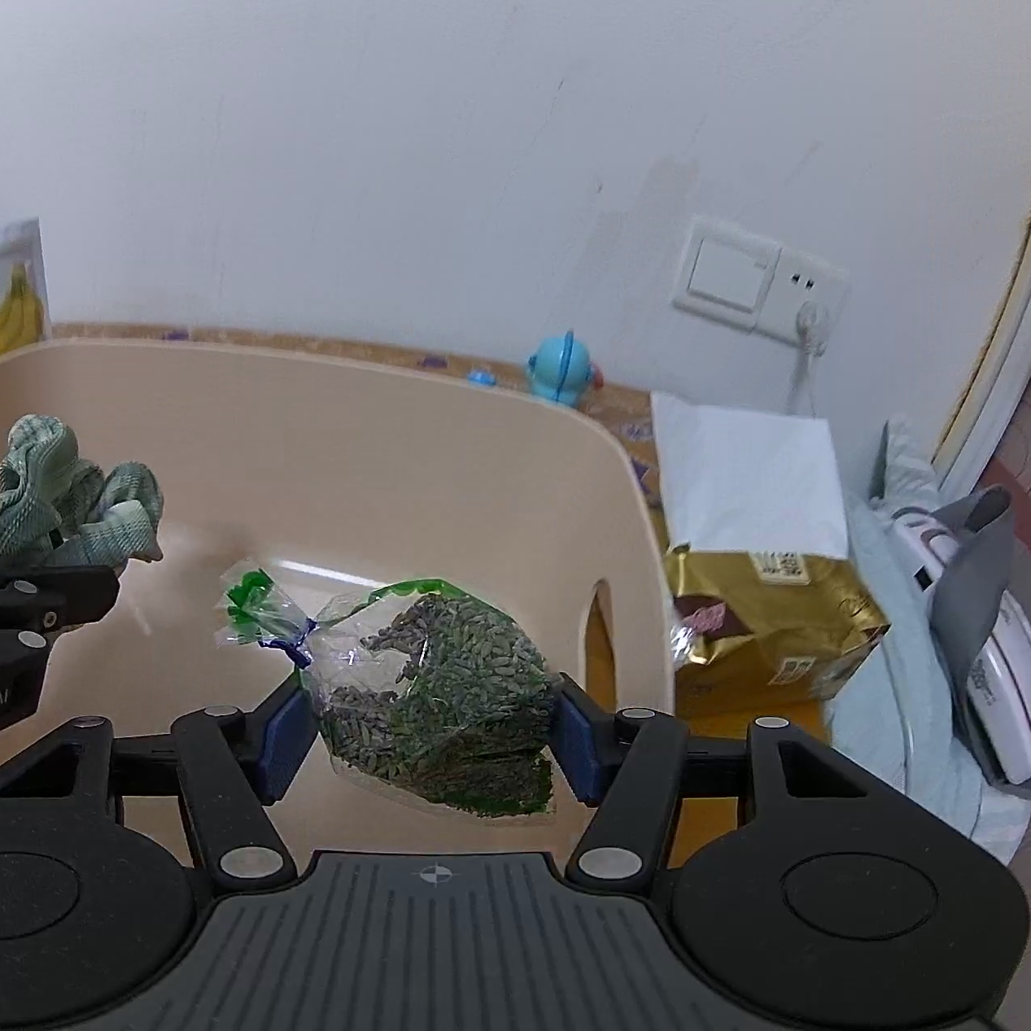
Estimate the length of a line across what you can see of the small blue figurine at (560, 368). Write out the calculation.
Physical size ≈ 5.2 cm
Opposite edges: (535, 351), (589, 389)
Size in the image = √((589 − 535)² + (389 − 351)²) = 66 px
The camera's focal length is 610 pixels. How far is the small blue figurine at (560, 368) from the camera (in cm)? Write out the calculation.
Distance from the camera = focal length × physical size / size in the image = 610 × 5.2 / 66 = 48.1 cm
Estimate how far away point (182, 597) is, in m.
0.284
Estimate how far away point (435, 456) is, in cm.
26.3
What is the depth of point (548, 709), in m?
0.120
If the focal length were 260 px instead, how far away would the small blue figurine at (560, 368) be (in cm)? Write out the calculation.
Distance from the camera = focal length × physical size / size in the image = 260 × 5.2 / 66 = 20.5 cm
